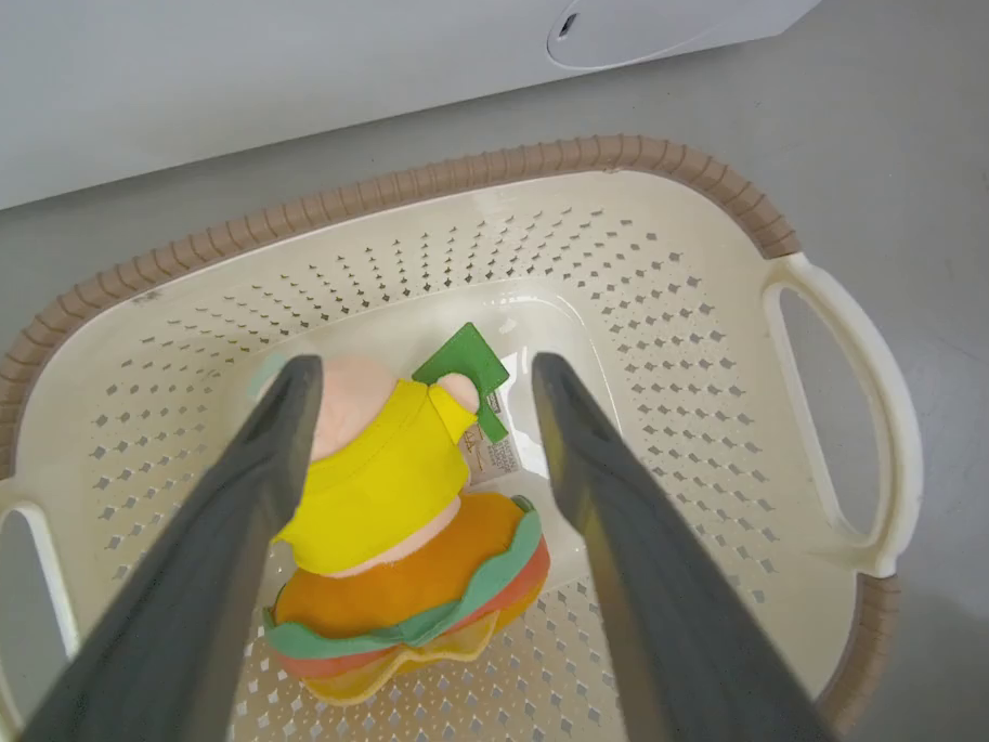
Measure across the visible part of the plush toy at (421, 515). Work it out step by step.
Physical size ≈ 13.7 cm
Opposite edges: (389, 678), (449, 374)
Size in the image = √((449 - 389)² + (678 - 374)²) = 310 px
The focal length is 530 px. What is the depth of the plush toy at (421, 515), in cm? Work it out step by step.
Distance = focal length × physical size / size in the image = 530 × 13.7 / 310 = 23.4 cm
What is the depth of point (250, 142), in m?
0.310
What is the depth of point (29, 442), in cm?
18.7
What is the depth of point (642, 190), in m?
0.208
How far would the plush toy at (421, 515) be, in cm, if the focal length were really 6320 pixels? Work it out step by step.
Distance = focal length × physical size / size in the image = 6320 × 13.7 / 310 = 279.3 cm
